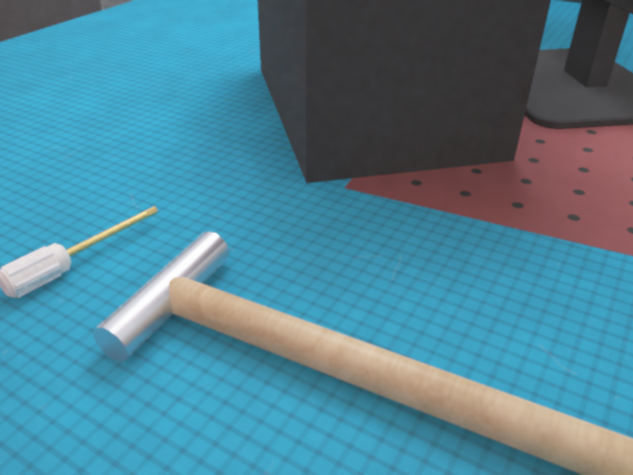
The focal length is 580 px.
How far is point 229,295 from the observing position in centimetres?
36.5

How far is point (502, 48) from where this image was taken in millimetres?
492

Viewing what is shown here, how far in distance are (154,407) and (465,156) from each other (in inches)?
14.23

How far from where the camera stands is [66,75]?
2.460 ft

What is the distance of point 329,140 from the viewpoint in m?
0.51

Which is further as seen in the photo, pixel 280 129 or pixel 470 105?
pixel 280 129

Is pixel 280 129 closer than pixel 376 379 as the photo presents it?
No

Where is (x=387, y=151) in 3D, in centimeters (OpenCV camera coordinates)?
(6.3, -7.7, 52.5)

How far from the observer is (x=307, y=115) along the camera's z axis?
19.19 inches

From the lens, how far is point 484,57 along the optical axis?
0.49 meters

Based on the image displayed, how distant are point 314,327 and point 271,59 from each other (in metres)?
0.40

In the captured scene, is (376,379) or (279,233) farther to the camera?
(279,233)

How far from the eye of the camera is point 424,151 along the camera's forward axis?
1.749 feet

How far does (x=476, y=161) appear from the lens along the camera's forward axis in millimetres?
552

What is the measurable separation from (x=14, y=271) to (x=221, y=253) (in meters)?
0.14

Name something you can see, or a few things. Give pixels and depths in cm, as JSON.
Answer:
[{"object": "screwdriver", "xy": [52, 261], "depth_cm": 40.2}, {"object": "hammer", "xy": [375, 369], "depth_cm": 32.0}, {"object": "monitor", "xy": [592, 63], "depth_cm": 67.0}]

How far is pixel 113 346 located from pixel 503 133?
386 mm

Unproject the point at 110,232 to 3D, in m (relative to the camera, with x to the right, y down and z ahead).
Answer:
(-0.157, -0.004, 0.439)
